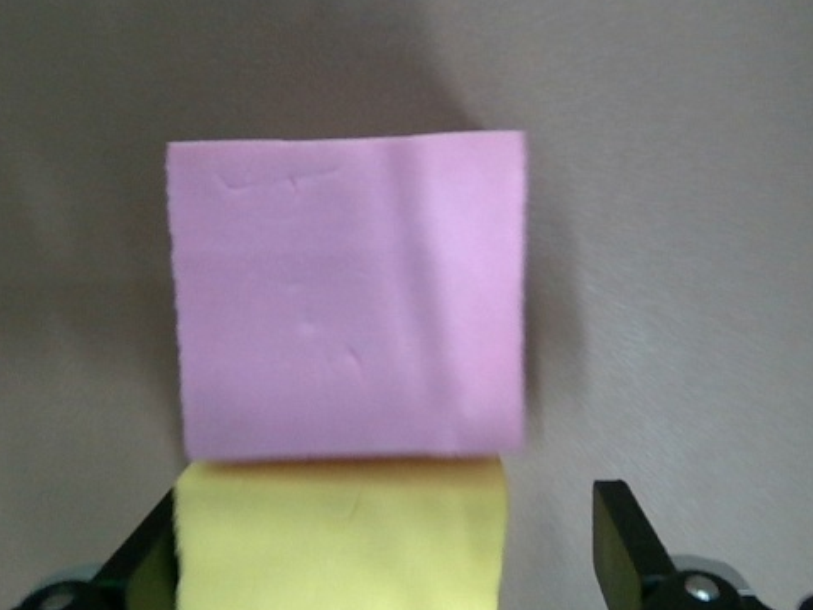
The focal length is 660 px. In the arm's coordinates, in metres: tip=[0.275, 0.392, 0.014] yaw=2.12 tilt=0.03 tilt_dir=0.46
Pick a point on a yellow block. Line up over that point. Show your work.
Yellow block: pixel (340, 555)
Going straight down, the gripper lands at: (402, 490)
Gap right in the image ≈ -0.009 m
Gap up in the image ≈ 0.009 m (as if seen from straight overhead; perspective puts the point's pixel below the landing spot)
Image right, in the arm's axes = (cos(yaw), sin(yaw)) = (cos(2.12), sin(2.12)) = (-0.522, 0.853)
Image up, in the arm's axes = (-sin(yaw), cos(yaw)) = (-0.853, -0.522)
Move = gap right × image right + gap up × image up = -0.009 × (-0.522, 0.853) + 0.009 × (-0.853, -0.522) = (-0.003, -0.012) m
New position = tip + move = (0.275, 0.392) + (-0.003, -0.012) = (0.272, 0.380) m
Length of the move = √((-0.003)² + (-0.012)²) = 0.012 m
Already lined up (within 0.02 m)? 0.012 < 0.02, so yes
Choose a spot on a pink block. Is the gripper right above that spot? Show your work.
Pink block: pixel (349, 293)
Going straight down, the gripper lands at: (402, 490)
Gap right in the image ≈ -0.005 m
Gap up in the image ≈ 0.059 m
Image right, in the arm's axes = (cos(yaw), sin(yaw)) = (cos(2.12), sin(2.12)) = (-0.522, 0.853)
Image up, in the arm's axes = (-sin(yaw), cos(yaw)) = (-0.853, -0.522)
Move = gap right × image right + gap up × image up = -0.005 × (-0.522, 0.853) + 0.059 × (-0.853, -0.522) = (-0.048, -0.035) m
New position = tip + move = (0.275, 0.392) + (-0.048, -0.035) = (0.227, 0.357) m
Length of the move = √((-0.048)² + (-0.035)²) = 0.059 m
Lined up (within 0.02 m)? 0.059 ≥ 0.02, so no
